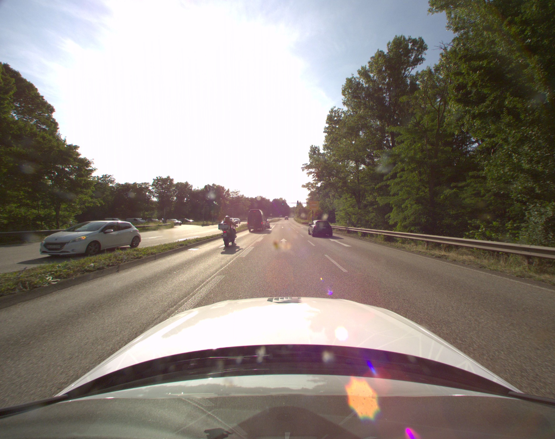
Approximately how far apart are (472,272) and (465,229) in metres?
8.70

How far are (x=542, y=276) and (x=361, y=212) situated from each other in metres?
24.0

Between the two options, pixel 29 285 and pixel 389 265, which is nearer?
pixel 29 285

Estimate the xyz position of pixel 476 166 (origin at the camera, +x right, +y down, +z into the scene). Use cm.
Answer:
(2313, -600, 2456)

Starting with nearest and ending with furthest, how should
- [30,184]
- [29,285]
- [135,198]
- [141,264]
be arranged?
[29,285] < [141,264] < [30,184] < [135,198]

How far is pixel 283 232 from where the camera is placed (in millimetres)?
23949

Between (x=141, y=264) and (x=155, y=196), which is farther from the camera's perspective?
(x=155, y=196)

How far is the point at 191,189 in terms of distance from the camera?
75.6m

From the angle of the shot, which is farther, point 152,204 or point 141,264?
point 152,204

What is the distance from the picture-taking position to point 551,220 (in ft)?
21.9

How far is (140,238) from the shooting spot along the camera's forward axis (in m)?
11.7

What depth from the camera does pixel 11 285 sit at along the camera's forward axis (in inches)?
167

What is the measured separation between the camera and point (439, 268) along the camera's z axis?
245 inches

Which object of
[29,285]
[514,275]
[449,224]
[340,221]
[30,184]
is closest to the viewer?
[29,285]

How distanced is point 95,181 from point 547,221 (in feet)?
113

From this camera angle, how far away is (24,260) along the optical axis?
7.57 meters

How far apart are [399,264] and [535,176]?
217 inches

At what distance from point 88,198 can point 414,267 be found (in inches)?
1261

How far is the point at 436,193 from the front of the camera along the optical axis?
13503mm

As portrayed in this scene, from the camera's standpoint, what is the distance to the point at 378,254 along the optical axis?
8791mm

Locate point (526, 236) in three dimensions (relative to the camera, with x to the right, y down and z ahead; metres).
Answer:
(8.57, 0.63, 7.26)

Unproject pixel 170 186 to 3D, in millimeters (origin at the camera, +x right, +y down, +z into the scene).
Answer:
(-37142, -10545, 69753)

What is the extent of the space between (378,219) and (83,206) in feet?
103
